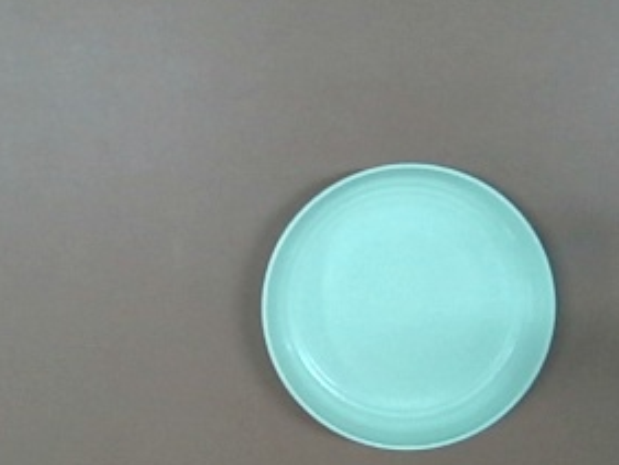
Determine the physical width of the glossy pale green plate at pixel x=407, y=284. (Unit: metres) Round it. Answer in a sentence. The width across the glossy pale green plate at pixel x=407, y=284 works out to 0.20 metres.
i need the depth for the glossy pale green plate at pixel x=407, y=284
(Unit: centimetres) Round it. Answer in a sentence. The estimated depth of the glossy pale green plate at pixel x=407, y=284 from the camera is 60 centimetres.
